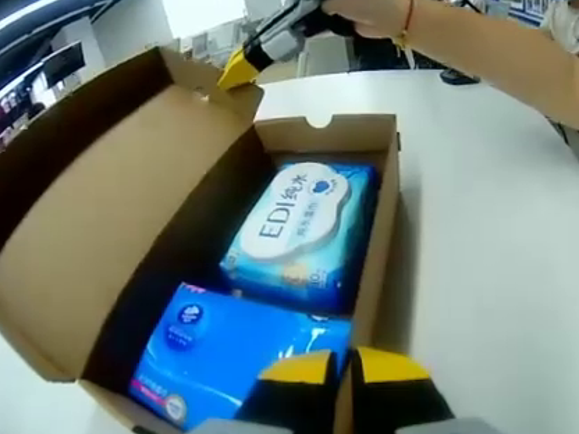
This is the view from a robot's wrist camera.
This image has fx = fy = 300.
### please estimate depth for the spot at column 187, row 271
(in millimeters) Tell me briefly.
It's 222 mm away.

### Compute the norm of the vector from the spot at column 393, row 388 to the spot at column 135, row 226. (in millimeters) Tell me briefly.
Somewhere around 208 mm.

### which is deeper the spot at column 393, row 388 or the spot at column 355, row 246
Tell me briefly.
The spot at column 355, row 246 is deeper.

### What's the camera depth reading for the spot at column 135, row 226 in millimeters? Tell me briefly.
Roughly 208 mm.

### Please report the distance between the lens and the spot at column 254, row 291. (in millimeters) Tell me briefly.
Maybe 211 mm.

